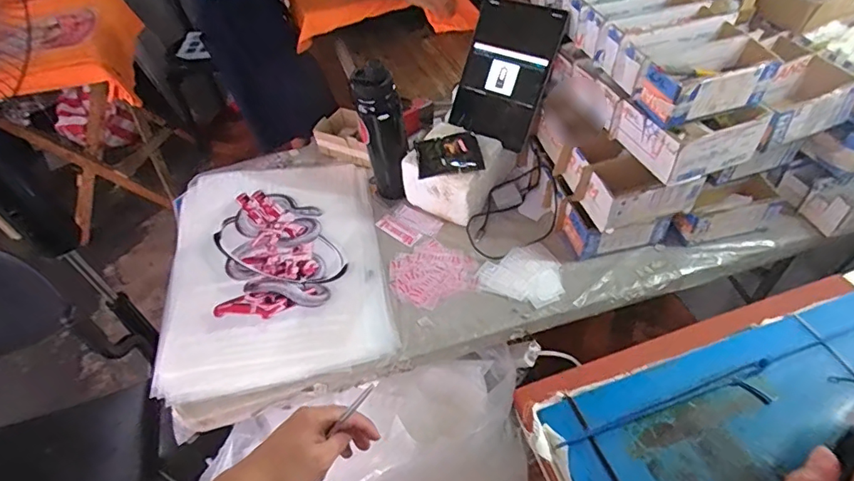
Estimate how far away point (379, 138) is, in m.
0.87
